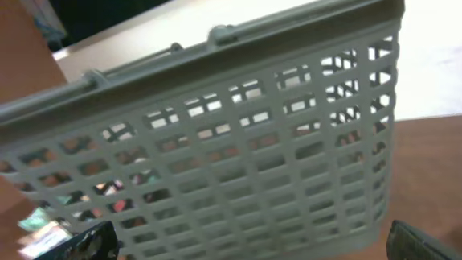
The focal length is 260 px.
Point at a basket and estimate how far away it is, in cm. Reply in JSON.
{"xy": [213, 146], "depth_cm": 21.4}
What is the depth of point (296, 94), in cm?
20.1
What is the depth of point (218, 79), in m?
0.188
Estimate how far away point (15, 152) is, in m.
0.207
